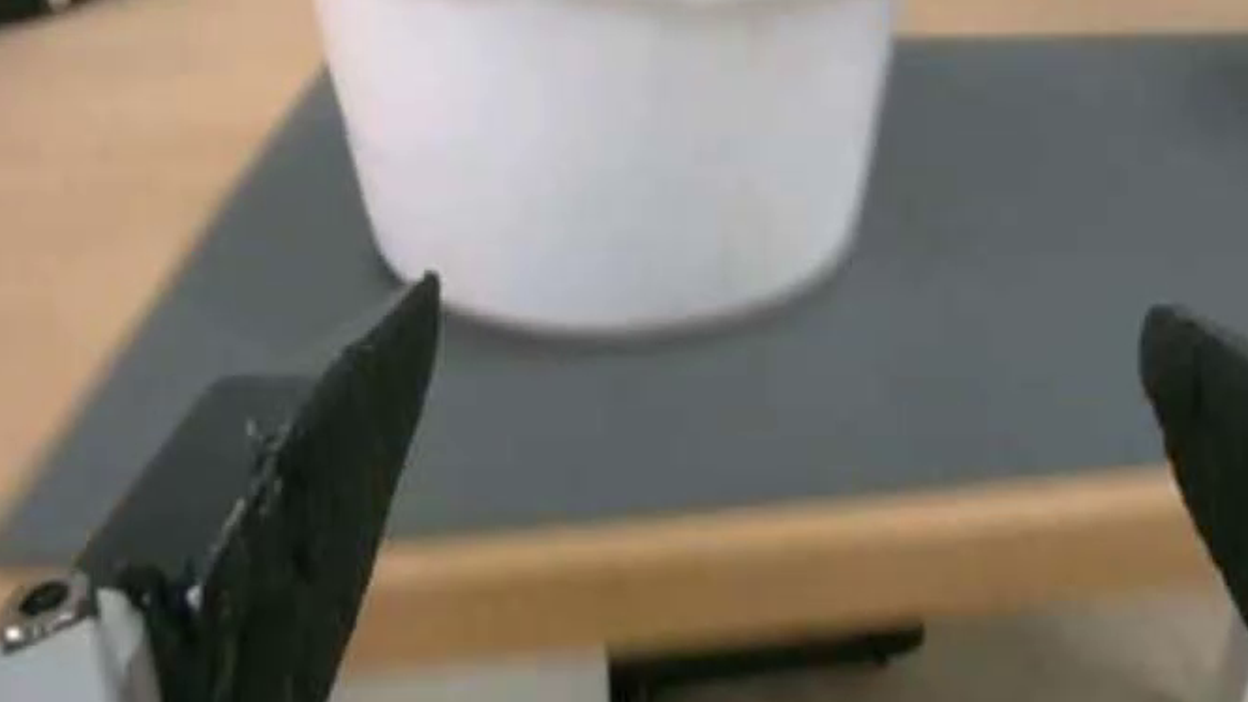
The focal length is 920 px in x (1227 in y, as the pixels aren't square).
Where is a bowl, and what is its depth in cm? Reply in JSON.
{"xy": [607, 87], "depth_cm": 27.1}
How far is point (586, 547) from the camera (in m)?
0.253
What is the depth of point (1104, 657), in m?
1.327
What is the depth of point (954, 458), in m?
0.277
